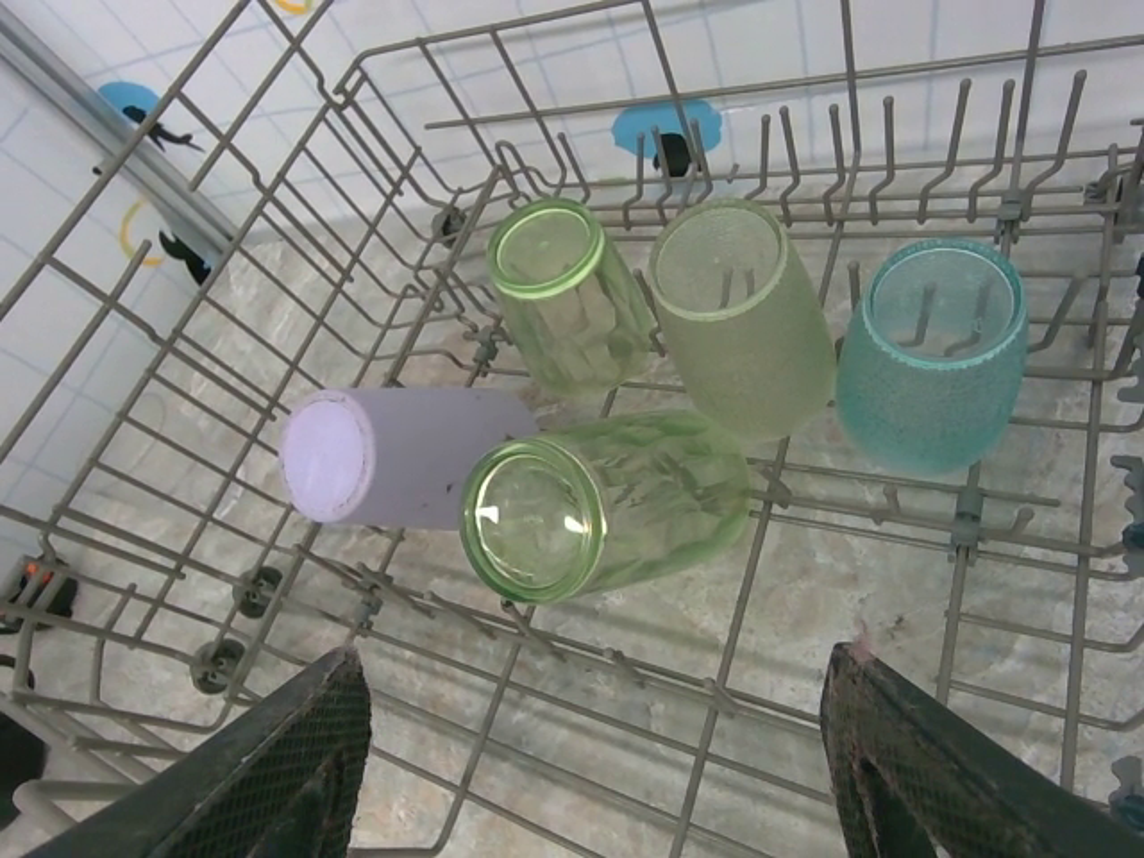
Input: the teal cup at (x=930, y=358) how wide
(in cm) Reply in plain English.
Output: It measures about 6.5 cm.
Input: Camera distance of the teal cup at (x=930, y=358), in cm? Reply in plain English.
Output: Roughly 24.7 cm.
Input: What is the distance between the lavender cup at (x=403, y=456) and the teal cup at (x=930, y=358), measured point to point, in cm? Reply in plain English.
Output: Estimated: 21.7 cm.
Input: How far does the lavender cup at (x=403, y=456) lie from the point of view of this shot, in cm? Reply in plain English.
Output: 31.3 cm.
